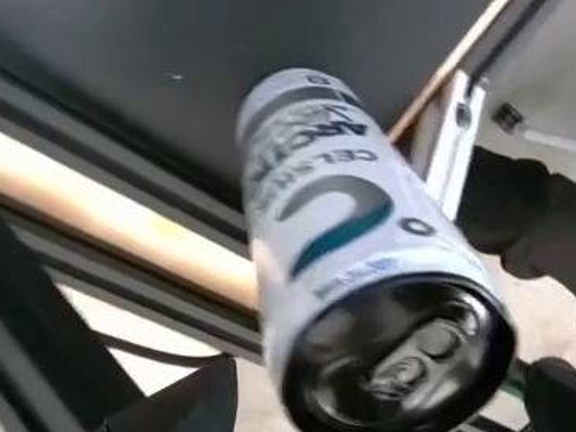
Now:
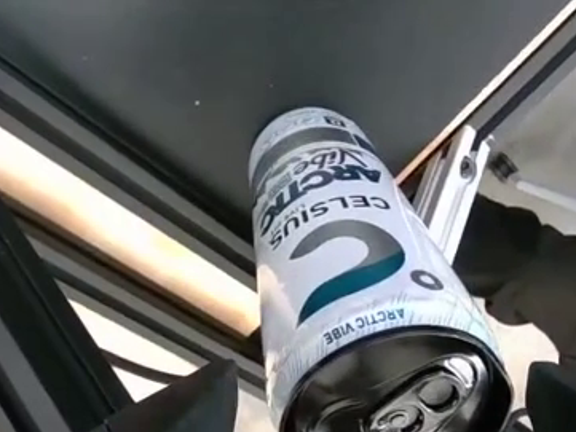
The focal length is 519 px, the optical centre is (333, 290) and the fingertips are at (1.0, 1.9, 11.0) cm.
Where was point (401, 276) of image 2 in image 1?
[390, 225]
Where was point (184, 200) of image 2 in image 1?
[175, 178]
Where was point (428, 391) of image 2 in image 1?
[429, 341]
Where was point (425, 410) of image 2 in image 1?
[428, 361]
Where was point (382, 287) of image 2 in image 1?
[370, 238]
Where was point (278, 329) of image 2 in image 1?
[269, 291]
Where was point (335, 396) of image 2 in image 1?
[333, 354]
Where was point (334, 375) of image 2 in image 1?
[329, 332]
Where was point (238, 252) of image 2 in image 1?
[233, 225]
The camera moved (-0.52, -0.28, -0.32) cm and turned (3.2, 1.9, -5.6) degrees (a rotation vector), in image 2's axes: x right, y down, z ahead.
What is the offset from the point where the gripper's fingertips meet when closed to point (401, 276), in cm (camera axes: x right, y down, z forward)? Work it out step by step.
Same point in image 1: (390, 225)
Lens distortion: small
With the camera's turn undone = (390, 225) rotated by (-3.2, -1.9, 5.6) degrees = (377, 259)
Parallax in x = 377 - 401 = -24 px
Pixels from centre = 377 - 333 = 44 px
Depth = (focal length * move right - pixels from centre * move ahead) / parallax = (519 * (-0.52) - 44 * (-0.32)) / (-24) = (-269.88 - (-14.08)) / (-24) = -255.8 / (-24) = 10.7 cm
Right of the camera = (x - centre x) * depth / focal length = (401 - 333) * 10.7 / 519 = 1.4 cm
Down from the camera = (y - centre y) * depth / focal length = (276 - 290) * 10.7 / 519 = -0.3 cm
Offset = (right, down, depth) - fingertips = (1.4, -0.3, 10.7) - (1.0, 1.9, 11.0) = (0.4, -2.2, -0.3) cm
Would the fingertips close on that exact spot? no
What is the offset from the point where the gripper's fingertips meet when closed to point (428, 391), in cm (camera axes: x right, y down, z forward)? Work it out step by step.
Same point in image 1: (429, 341)
Lens distortion: small
With the camera's turn undone = (429, 341) rotated by (-3.2, -1.9, 5.6) degrees = (405, 378)
Parallax in x = 405 - 428 = -23 px
Pixels from centre = 405 - 333 = 72 px
Depth = (focal length * move right - pixels from centre * move ahead) / parallax = (519 * (-0.52) - 72 * (-0.32)) / (-23) = (-269.88 - (-23.04)) / (-23) = -246.84 / (-23) = 10.7 cm
Right of the camera = (x - centre x) * depth / focal length = (428 - 333) * 10.7 / 519 = 2.0 cm
Down from the camera = (y - centre y) * depth / focal length = (391 - 290) * 10.7 / 519 = 2.1 cm
Offset = (right, down, depth) - fingertips = (2.0, 2.1, 10.7) - (1.0, 1.9, 11.0) = (1.0, 0.2, -0.3) cm
Would the fingertips close on that exact spot? yes
